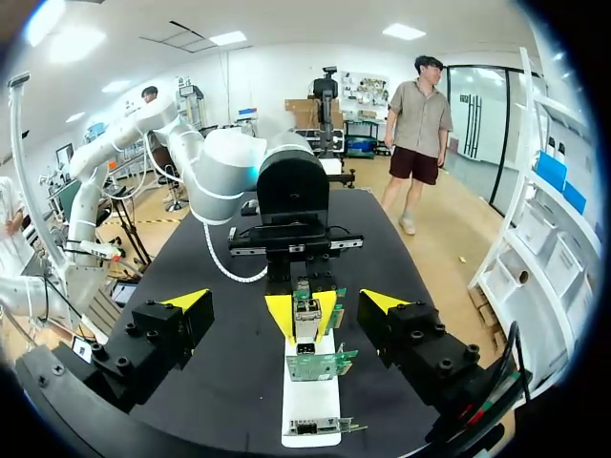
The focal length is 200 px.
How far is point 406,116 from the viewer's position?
1180 mm

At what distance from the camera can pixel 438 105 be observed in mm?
995

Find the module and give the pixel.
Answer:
[307, 320]

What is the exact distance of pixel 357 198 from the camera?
68.4 cm

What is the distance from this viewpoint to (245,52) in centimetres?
267.5

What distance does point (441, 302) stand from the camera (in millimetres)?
1019

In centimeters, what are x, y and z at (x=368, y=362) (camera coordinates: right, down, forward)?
(11.9, 22.0, 24.6)

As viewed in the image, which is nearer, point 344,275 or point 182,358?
point 182,358

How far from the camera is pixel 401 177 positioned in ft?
4.739

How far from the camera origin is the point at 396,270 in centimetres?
40.3

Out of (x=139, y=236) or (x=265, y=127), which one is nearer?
(x=139, y=236)

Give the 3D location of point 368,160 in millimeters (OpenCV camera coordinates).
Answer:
(1378, -1150, 3426)

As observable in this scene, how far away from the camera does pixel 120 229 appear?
6.588 feet

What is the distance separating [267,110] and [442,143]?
3.135 metres

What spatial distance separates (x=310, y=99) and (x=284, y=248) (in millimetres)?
3285

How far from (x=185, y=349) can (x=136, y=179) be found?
5073 mm

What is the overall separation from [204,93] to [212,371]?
14.095 ft

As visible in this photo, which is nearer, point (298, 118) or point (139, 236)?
point (139, 236)
